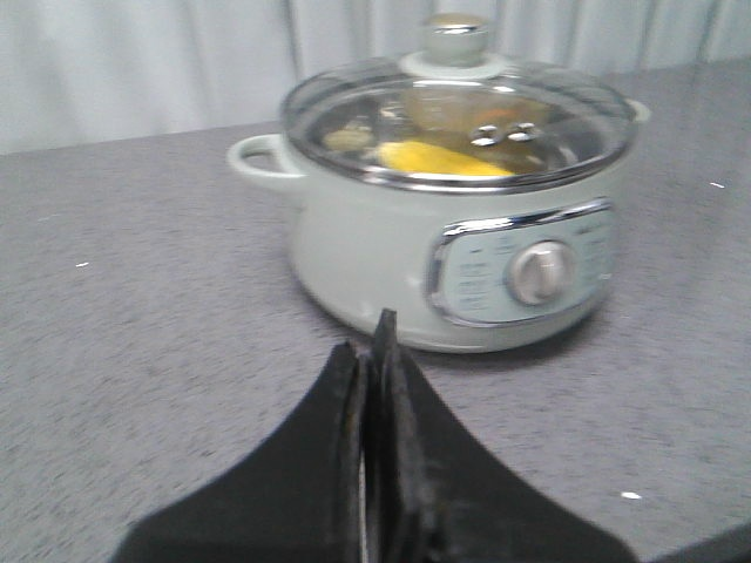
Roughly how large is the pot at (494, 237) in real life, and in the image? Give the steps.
Physical size ≈ 24.1 cm
Edge pixels: (282, 104), (610, 273)
Size in pixels = √((610 - 282)² + (273 - 104)²) = 369 px
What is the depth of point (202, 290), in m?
0.455
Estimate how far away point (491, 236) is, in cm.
30.8
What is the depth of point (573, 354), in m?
0.385
